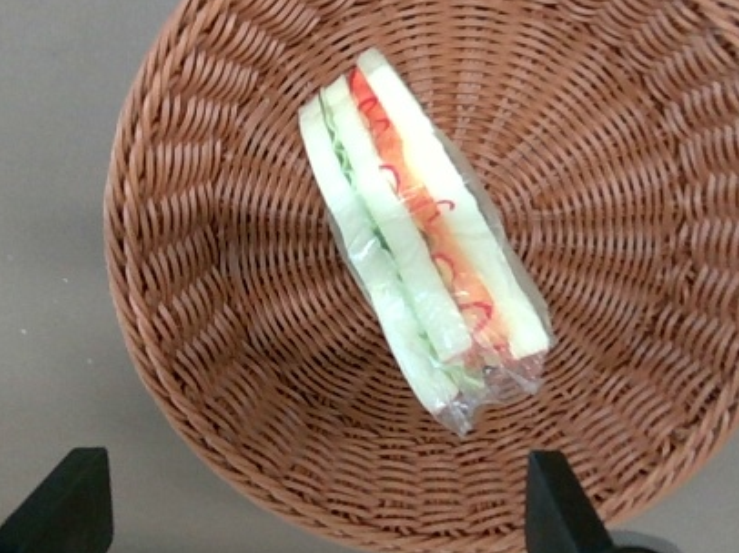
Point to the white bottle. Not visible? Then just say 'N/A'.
N/A
What's the distance between pixel (621,46) and pixel (521,193)? I need it in centimeters. No need to be exact. Don't use digits.
Eight centimetres
Kindly provide the distance between pixel (552,8) and the basket at (663,64). I need it in centimeters. No need to be exact. Don't use digits. Not visible? Then just say 'N/A'.
Five centimetres
Locate a sandwich with one point. Not visible? Then just say 'N/A'.
(421,237)
